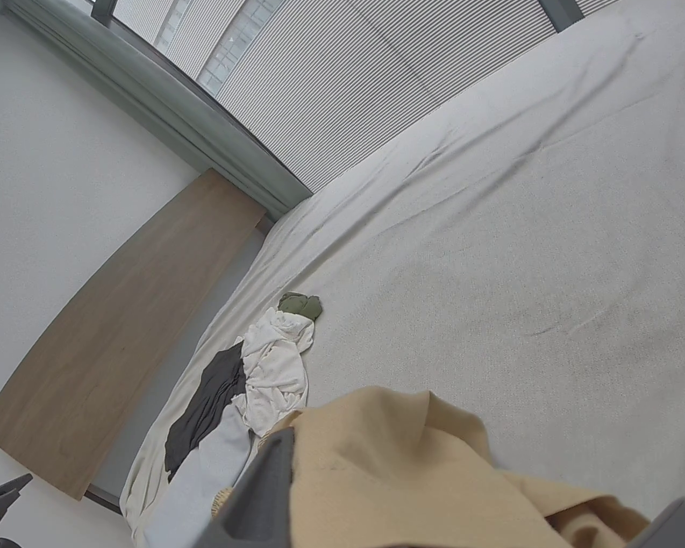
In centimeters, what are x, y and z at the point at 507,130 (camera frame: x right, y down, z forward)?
(33.2, -27.9, 48.5)

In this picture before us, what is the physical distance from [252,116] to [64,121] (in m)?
0.955

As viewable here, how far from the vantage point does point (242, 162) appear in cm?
123.8

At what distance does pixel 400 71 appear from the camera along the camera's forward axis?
3.302ft

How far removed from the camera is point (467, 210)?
42.5 centimetres

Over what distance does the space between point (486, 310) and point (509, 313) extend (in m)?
0.027

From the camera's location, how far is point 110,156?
0.975 meters

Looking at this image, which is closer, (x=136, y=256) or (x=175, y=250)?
(x=136, y=256)

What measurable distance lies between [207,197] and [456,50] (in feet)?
4.173

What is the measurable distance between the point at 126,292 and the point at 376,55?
4.417 ft

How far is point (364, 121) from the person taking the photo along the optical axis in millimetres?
1175

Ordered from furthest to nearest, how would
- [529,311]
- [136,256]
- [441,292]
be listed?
[136,256] > [441,292] > [529,311]

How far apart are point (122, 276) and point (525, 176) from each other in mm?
1178

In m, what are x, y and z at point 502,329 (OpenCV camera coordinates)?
(0.162, 0.053, 0.261)

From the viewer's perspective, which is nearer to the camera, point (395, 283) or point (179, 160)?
point (395, 283)

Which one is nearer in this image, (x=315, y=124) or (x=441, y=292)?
(x=441, y=292)

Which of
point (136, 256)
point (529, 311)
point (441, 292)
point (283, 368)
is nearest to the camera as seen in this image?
point (529, 311)

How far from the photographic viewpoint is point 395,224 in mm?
554

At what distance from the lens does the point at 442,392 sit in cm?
26.2

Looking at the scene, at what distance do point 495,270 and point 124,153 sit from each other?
154.1cm

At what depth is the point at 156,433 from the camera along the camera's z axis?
62.1cm

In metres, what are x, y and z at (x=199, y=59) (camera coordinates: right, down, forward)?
(-0.658, -1.078, 1.059)

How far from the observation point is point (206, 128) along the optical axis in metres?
1.115
